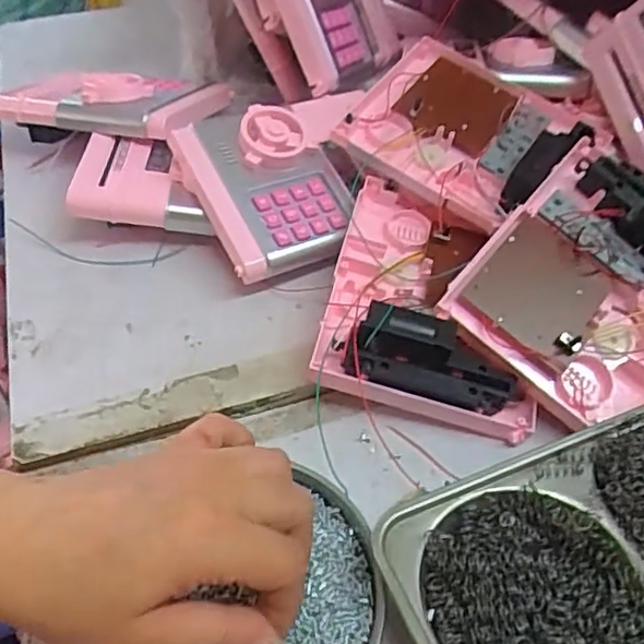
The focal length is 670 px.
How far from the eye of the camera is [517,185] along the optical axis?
0.43 metres

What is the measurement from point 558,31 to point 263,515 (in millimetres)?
457

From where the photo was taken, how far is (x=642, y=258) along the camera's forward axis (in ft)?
1.34

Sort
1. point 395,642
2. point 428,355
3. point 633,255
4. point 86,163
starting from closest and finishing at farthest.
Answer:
point 395,642 < point 428,355 < point 633,255 < point 86,163

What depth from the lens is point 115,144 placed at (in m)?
0.51

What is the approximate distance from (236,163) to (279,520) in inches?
10.86

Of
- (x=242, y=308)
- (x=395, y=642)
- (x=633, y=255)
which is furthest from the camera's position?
(x=242, y=308)

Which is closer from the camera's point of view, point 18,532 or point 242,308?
point 18,532

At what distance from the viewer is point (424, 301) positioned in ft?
1.37

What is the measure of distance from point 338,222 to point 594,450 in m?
0.22

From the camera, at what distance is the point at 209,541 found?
0.25 m

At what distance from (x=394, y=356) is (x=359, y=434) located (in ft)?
0.17

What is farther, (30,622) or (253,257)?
(253,257)

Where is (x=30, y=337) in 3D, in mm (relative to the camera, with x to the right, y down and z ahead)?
(-189, 10, 434)

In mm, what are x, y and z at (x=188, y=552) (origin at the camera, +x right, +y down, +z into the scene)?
(-50, 85, 248)

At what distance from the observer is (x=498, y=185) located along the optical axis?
45.4 cm

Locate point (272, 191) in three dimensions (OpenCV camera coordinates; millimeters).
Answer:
(-34, -90, 461)

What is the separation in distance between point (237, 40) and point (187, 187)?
20.4 cm

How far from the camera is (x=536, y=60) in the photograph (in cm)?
53.0

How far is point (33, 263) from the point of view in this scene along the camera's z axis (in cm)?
48.5

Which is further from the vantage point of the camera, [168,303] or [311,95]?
[311,95]

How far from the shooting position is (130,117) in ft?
1.67

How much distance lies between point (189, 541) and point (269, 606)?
5.1 centimetres
